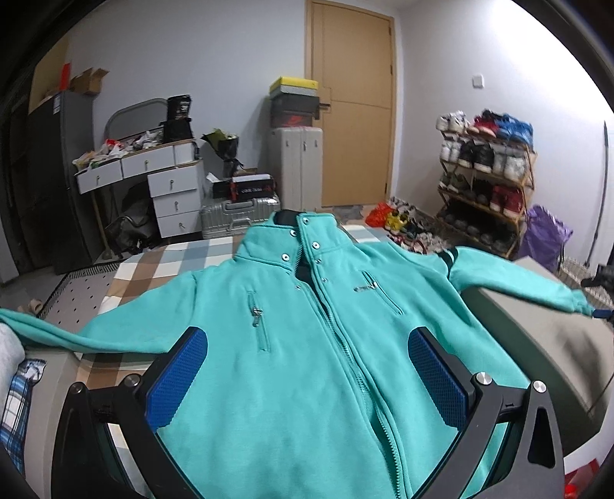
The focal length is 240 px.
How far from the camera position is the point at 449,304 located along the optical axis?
32.8 cm

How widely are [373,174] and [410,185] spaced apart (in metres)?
0.370

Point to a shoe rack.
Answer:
(484,173)

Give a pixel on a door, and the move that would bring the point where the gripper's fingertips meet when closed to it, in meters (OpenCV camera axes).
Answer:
[353,115], offset (0.400, -1.295, 1.587)

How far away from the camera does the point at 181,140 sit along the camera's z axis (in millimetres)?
1127

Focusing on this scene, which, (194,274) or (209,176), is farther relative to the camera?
(209,176)

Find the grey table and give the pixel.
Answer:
(537, 346)

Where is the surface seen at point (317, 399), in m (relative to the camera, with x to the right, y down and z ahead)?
(0.011, 0.144, 0.223)

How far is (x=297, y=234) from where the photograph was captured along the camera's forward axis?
0.459 meters

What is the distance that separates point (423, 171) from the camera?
173.7cm

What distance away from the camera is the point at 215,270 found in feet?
1.382

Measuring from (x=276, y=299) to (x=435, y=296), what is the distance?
10.26 inches

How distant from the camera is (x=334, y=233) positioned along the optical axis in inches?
19.09

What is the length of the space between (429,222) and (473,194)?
22.59 inches

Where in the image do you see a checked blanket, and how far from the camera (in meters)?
(161, 269), 0.453 meters

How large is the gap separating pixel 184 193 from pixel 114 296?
1097 mm

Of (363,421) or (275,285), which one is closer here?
(363,421)

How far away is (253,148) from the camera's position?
1.642 metres

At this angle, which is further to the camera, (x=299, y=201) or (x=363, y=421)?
(x=299, y=201)

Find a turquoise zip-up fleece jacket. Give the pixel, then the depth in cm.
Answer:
[307,346], 28.9 cm

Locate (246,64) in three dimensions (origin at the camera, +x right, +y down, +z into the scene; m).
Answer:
(-0.455, -1.490, 1.268)

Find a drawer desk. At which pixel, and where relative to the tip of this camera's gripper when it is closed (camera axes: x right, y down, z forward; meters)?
(154, 180), offset (-0.920, -0.530, 1.020)

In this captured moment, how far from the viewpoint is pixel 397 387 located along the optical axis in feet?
0.741
